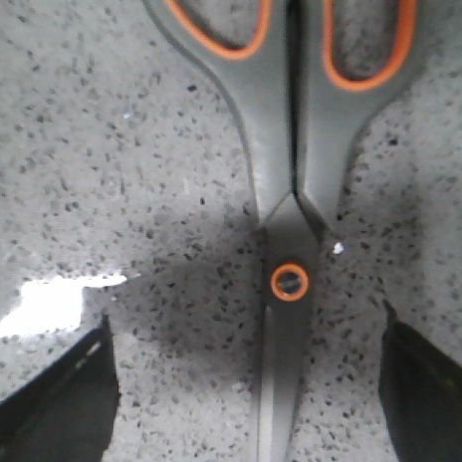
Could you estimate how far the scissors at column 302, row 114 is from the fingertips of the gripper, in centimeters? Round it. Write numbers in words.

seven centimetres

